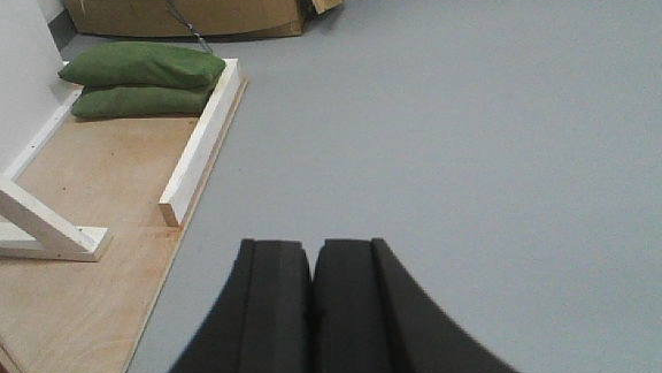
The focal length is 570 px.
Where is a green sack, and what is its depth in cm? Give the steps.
Position in the image: (120, 62)
Edges: (68, 63), (224, 65)
Apparent size = √((224 - 68)² + (65 - 63)²) = 156 px
Actual size ≈ 47.0 cm
Depth = focal length × actual size / apparent size = 570 × 47.0 / 156 = 171.7 cm
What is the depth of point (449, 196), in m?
1.372
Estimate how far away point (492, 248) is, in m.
1.234
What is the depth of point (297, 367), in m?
0.101
